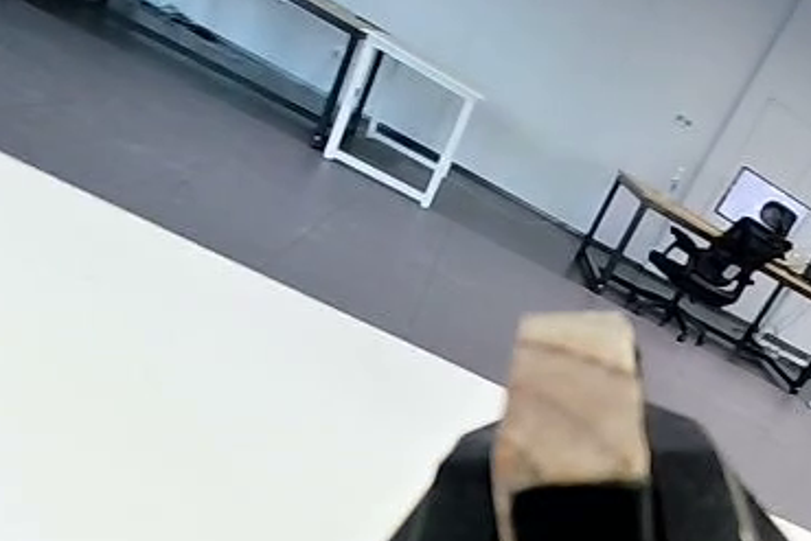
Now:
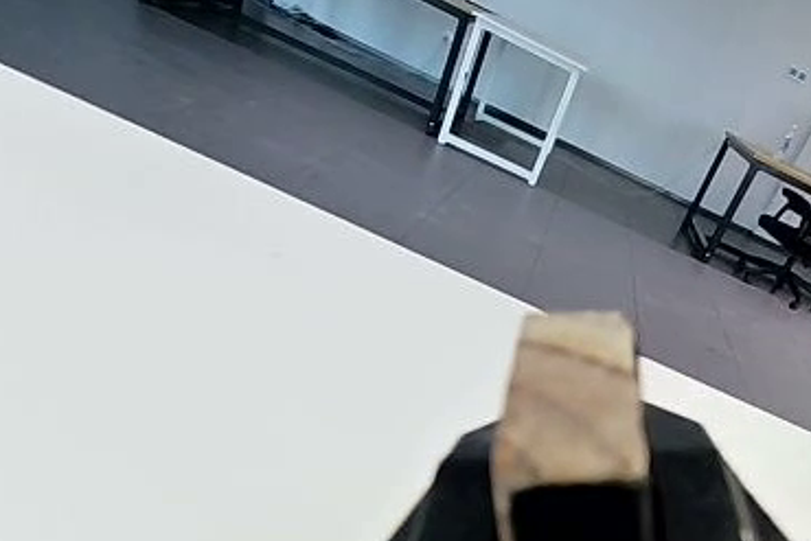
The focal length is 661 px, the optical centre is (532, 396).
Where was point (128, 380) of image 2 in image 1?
out of view
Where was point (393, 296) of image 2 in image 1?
[245, 323]
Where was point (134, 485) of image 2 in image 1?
out of view
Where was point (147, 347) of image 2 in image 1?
out of view
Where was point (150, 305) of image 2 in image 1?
out of view
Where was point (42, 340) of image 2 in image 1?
out of view
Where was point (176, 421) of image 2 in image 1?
out of view
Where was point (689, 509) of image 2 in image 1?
on the gripper
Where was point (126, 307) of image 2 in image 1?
out of view
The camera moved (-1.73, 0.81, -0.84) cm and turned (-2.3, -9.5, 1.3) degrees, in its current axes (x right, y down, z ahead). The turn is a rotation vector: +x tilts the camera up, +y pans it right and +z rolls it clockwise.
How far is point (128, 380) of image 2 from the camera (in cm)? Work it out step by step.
In image 1: out of view, so can't triangulate
Estimated depth ≈ 29.6 cm
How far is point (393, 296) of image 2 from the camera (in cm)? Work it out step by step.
In image 1: (245, 323)
Lens distortion: small
Corrected for the turn = (245, 323) rotated by (2.3, 9.5, -1.3) degrees = (365, 306)
Shift in x = 365 - 393 = -28 px
Pixels from centre = 365 - 532 = -167 px
Depth = (focal length * move right - pixels from centre * move ahead) / shift = (661 * (-1.73) - (-167) * (-0.84)) / (-28) = (-1143.53 - 140.28) / (-28) = -1283.81 / (-28) = 45.9 cm
